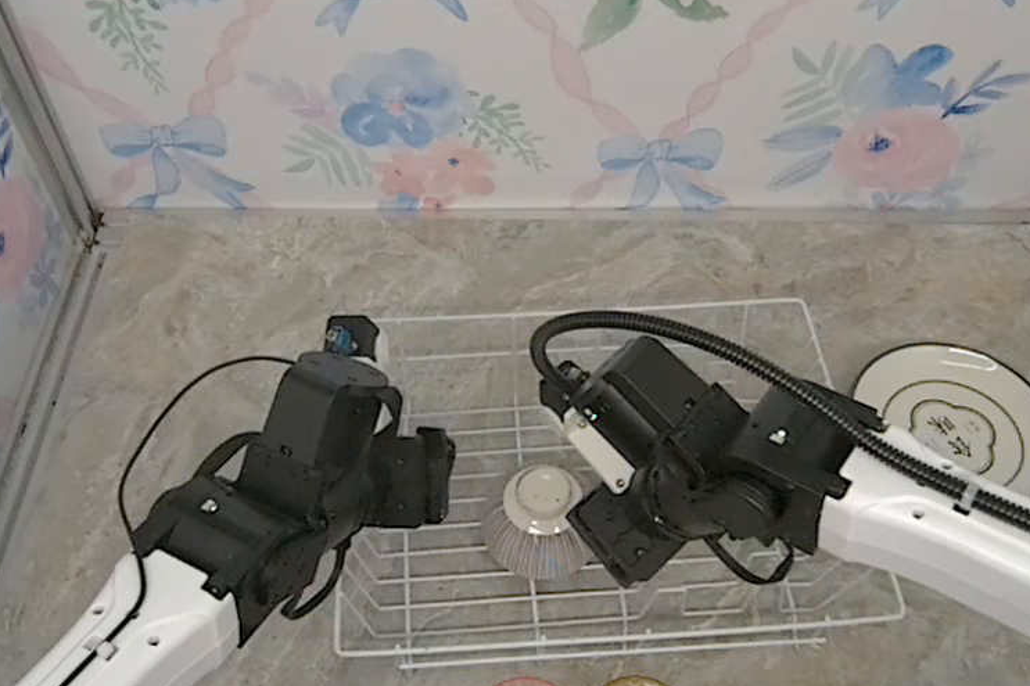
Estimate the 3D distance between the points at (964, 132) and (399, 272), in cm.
66.4
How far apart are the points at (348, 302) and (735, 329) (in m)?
0.429
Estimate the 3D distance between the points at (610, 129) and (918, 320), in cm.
40.2
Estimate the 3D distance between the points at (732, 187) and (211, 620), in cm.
89.7
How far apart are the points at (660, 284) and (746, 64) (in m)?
0.255
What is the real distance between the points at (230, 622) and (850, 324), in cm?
80.4
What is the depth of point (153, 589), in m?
0.518
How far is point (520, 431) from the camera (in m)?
1.018
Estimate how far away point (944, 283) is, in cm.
117.1
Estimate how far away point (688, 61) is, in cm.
110.3
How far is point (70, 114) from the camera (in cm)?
115.5
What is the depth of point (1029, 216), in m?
1.259
